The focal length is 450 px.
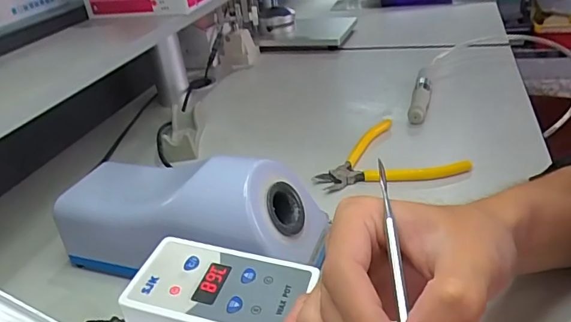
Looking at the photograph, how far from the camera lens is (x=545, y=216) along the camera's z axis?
10.26 inches

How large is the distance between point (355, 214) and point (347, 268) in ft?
0.106

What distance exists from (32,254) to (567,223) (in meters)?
0.429

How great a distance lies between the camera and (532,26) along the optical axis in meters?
1.921

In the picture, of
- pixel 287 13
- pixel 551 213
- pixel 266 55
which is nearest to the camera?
pixel 551 213

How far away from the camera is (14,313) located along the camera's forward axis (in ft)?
0.901

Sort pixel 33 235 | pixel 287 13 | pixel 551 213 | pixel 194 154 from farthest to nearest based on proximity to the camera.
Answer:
1. pixel 287 13
2. pixel 194 154
3. pixel 33 235
4. pixel 551 213

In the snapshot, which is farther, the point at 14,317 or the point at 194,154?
the point at 194,154

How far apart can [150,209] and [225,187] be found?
0.061m

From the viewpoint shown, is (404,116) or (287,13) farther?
(287,13)

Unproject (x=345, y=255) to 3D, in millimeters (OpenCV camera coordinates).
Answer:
(25, 39, 189)

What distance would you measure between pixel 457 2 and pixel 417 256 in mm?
1133

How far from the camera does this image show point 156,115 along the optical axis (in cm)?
65.4

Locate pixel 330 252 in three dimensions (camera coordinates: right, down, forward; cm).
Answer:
(1.9, 3.8, 19.2)

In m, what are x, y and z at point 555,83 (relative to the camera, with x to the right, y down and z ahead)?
(1.396, -0.402, 2.350)

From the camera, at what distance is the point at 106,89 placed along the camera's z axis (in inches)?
26.97

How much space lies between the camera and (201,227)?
31.5 centimetres

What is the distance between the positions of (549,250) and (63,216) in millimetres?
351

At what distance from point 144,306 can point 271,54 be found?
73.2cm

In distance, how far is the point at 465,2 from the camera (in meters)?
1.192

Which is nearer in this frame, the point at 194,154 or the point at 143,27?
the point at 194,154

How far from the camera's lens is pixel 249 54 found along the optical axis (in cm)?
88.6

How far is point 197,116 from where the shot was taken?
0.620m
